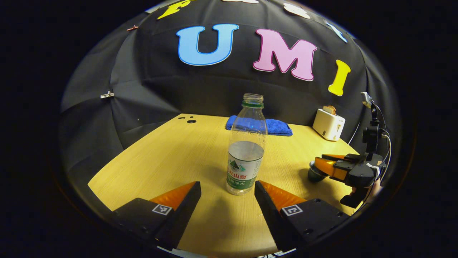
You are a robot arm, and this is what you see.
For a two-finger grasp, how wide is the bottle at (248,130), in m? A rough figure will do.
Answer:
The bottle at (248,130): about 0.06 meters.
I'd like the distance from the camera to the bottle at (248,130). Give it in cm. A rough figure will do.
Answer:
It's about 16 centimeters away.
